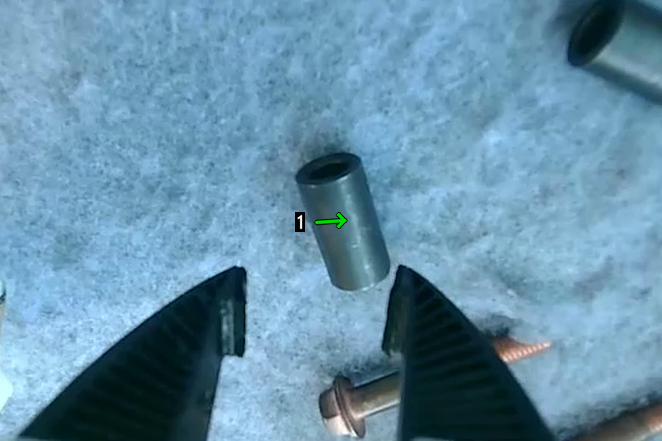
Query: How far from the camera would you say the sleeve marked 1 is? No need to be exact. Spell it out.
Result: fourteen centimetres
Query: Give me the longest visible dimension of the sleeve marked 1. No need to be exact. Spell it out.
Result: four centimetres
